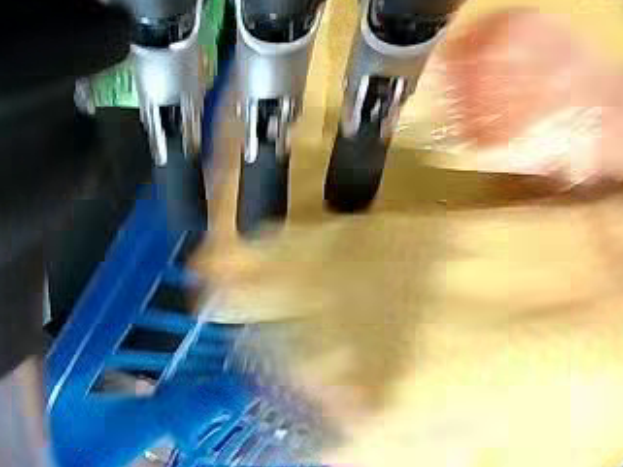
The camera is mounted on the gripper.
Can you tell me which is farther away, the point at (10, 460) or the point at (32, 190)? Tell me briefly.
The point at (10, 460).
the point at (464, 276) further than 10 cm from cam
yes
Along the viewing direction, how far away is the point at (404, 355) (centimetres)? Tell me briefly.
14.6 cm from the camera.
The point at (435, 316) and the point at (115, 33): which one is nearer to the camera? Answer in a sentence.
The nearer one is the point at (115, 33).
